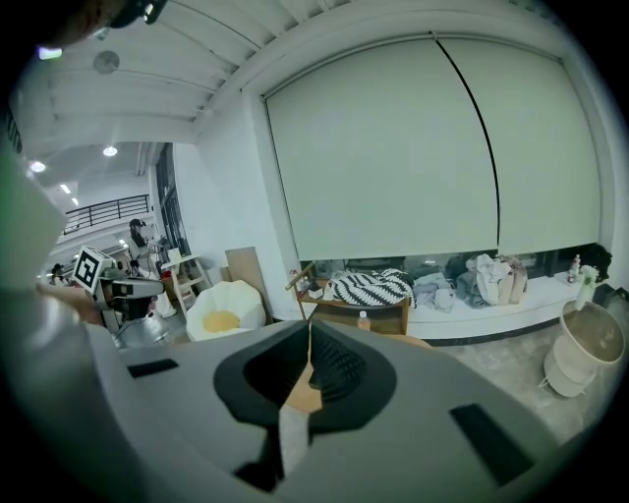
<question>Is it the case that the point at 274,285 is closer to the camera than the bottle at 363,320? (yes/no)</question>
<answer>no</answer>
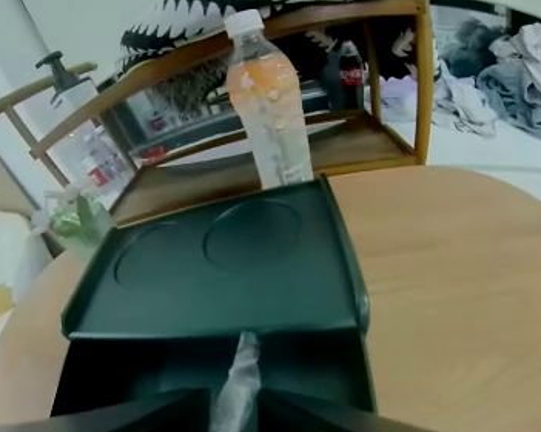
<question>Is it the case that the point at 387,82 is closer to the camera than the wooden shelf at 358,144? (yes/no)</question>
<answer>no</answer>
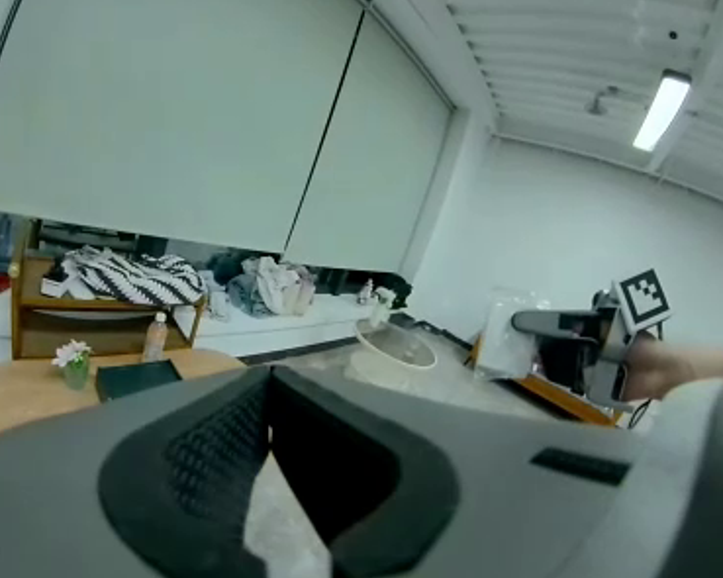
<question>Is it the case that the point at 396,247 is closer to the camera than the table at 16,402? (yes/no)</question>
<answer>no</answer>
